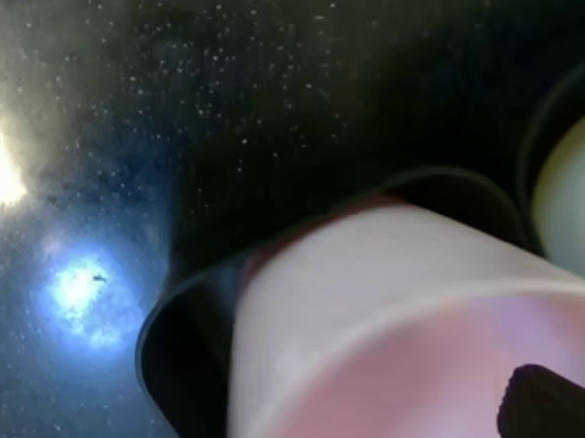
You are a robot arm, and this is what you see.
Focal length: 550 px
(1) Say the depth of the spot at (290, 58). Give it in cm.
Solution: 15.1 cm.
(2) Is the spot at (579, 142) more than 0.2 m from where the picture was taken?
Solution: No.
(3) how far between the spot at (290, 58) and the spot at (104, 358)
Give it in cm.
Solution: 10.3 cm.
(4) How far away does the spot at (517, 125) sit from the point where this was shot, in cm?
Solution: 17.5 cm.
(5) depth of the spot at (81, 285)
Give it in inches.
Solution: 6.0 in.
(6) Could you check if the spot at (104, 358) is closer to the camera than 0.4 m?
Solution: Yes.
